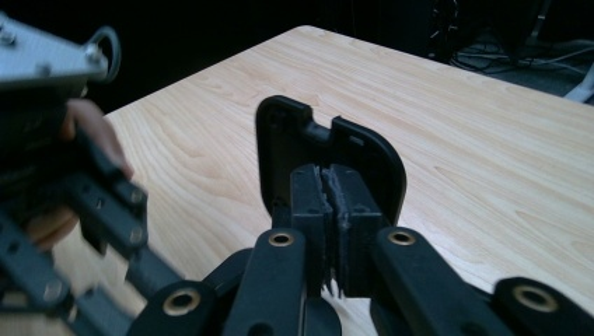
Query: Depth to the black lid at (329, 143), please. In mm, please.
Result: 125 millimetres
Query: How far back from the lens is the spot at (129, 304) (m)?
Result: 0.243 metres
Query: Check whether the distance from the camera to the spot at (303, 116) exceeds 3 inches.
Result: yes
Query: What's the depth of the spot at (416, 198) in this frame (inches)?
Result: 10.9 inches
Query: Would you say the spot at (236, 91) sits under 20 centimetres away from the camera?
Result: no
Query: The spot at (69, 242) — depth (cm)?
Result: 29.7 centimetres
